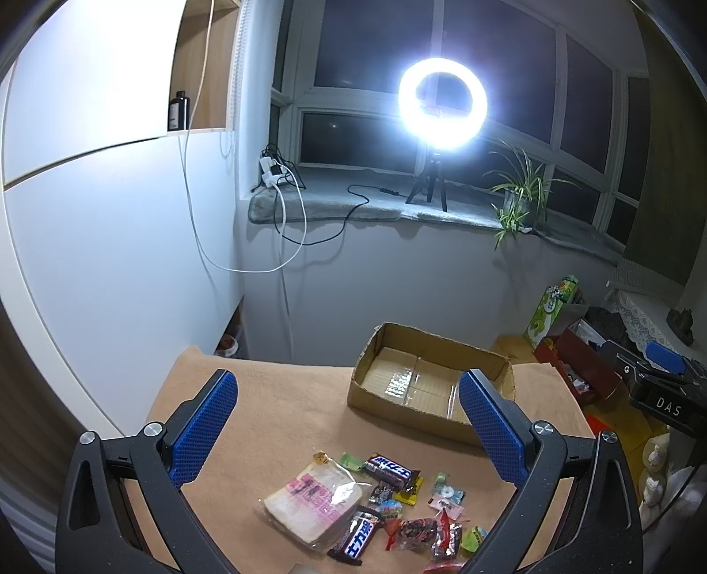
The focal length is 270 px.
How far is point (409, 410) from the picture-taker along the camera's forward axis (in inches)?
13.33

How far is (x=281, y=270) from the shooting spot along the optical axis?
2.661 feet

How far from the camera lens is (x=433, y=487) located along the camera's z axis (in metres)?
0.288

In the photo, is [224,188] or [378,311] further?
[378,311]

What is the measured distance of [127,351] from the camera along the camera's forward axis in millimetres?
290

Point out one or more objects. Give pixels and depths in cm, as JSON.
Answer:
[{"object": "tripod", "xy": [434, 175], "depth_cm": 74.2}, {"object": "empty open cardboard box", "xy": [431, 384], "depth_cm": 44.5}, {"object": "tan-covered table", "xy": [286, 410], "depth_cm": 38.1}, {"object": "bagged bread slice", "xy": [315, 501], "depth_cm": 23.8}]

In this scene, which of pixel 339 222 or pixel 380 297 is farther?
pixel 380 297

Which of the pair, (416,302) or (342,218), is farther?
(416,302)

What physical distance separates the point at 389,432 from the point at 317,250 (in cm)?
55.4

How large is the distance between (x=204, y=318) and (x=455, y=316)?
2.609 feet

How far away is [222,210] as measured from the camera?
0.611 meters

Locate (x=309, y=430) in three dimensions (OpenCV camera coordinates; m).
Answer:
(-0.058, 0.201, 0.358)

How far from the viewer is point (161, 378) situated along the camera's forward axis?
37.5cm

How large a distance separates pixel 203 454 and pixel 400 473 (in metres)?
0.300

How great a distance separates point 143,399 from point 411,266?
755 mm

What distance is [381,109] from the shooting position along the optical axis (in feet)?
3.857

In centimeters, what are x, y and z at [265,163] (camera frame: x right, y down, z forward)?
(-27.9, -43.5, 80.7)

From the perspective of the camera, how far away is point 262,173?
0.861 meters
